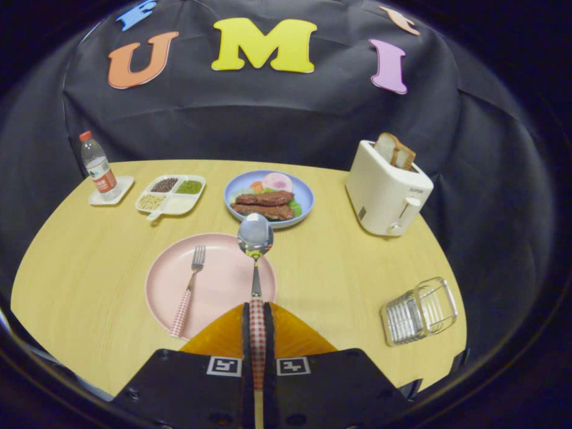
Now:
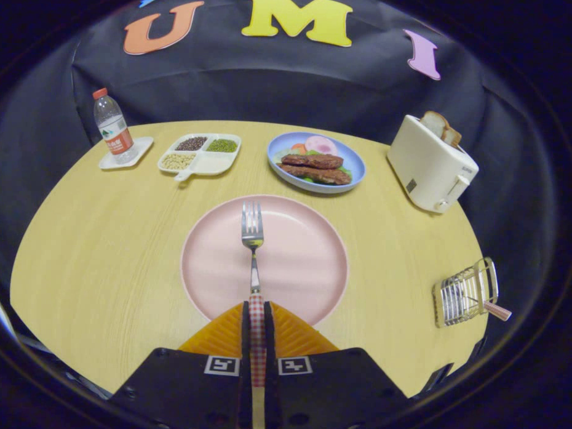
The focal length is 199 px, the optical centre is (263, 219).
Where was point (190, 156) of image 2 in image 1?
[162, 197]
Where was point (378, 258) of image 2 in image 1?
[318, 284]
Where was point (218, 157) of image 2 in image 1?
[184, 199]
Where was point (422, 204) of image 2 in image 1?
[373, 230]
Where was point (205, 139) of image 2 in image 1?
[176, 180]
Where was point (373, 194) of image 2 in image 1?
[322, 225]
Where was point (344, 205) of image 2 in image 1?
[289, 238]
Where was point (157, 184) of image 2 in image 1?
[134, 222]
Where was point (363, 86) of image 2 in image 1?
[325, 115]
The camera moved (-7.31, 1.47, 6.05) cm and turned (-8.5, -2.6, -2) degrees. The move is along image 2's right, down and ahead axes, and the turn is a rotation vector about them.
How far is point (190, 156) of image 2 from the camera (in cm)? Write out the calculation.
Match in image 1: (162, 197)
Lens distortion: too large to triangulate
Estimated depth ≈ 36.0 cm
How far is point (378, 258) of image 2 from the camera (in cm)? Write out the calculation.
Match in image 1: (318, 284)
Lens distortion: too large to triangulate
Estimated depth ≈ 26.2 cm
